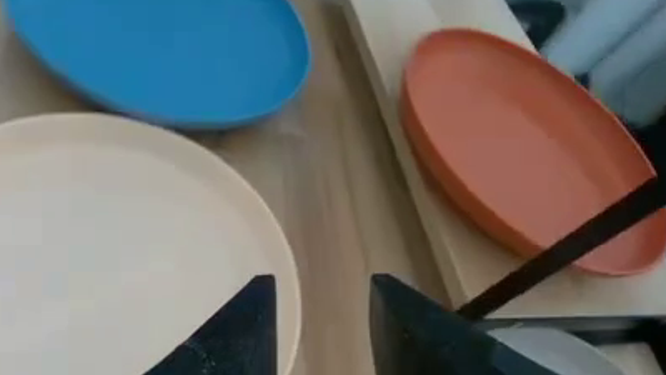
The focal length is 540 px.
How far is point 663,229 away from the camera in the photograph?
34.3cm

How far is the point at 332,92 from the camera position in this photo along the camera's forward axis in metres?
0.409

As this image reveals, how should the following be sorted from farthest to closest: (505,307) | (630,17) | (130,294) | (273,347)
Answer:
1. (630,17)
2. (505,307)
3. (130,294)
4. (273,347)

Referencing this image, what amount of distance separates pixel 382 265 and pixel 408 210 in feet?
0.180

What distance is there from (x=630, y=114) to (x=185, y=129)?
2.574 meters

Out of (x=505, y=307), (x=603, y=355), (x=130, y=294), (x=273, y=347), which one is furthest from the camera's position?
(x=603, y=355)

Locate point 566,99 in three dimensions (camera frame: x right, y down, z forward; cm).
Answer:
(17.0, -6.4, 41.5)

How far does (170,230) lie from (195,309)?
4.5 cm

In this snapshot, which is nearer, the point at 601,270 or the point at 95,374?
the point at 95,374

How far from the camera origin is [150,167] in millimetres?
295

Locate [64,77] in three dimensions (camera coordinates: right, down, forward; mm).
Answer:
(-147, -60, 282)

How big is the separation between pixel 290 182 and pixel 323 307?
0.083 meters

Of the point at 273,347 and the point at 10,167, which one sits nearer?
the point at 273,347

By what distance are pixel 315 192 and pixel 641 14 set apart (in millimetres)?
2750

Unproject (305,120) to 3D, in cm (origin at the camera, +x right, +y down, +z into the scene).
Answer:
(-2.0, -4.6, 37.7)

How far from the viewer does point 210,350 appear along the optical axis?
7.0 cm

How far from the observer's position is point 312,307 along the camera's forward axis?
0.952ft

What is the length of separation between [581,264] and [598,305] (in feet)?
0.186

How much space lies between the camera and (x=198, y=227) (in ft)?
0.938

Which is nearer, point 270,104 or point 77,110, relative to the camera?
point 77,110

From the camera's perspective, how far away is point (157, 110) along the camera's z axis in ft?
1.023

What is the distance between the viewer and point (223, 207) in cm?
30.2

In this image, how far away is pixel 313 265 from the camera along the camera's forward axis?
1.006 feet
